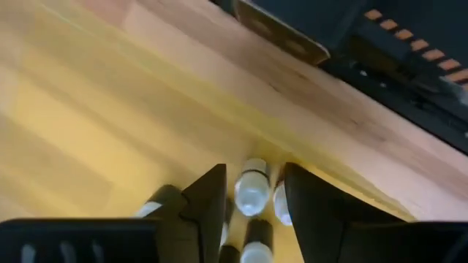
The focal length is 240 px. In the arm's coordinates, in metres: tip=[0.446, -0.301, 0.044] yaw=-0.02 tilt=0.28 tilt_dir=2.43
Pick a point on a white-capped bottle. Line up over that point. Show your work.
White-capped bottle: at (251, 191)
Where the gripper would land: (264, 156)
Offset right in the picture ≈ -0.003 m
Offset up in the picture ≈ -0.009 m
Picture right, in the arm's axes = (cos(yaw), sin(yaw)) = (cos(-0.02), sin(-0.02)) = (1.000, -0.020)
Picture up, in the arm's axes = (-sin(yaw), cos(yaw)) = (0.020, 1.000)
Move = offset right × picture right + offset up × picture up = -0.003 × (1.000, -0.020) + (-0.009) × (0.020, 1.000) = (-0.003, -0.009) m
Target = tip + move = (0.446, -0.301) + (-0.003, -0.009) = (0.443, -0.310) m
Length of the move = √((-0.003)² + (-0.009)²) = 0.009 m
Lined up before moving (within 0.02 m)? 0.009 < 0.02, so yes
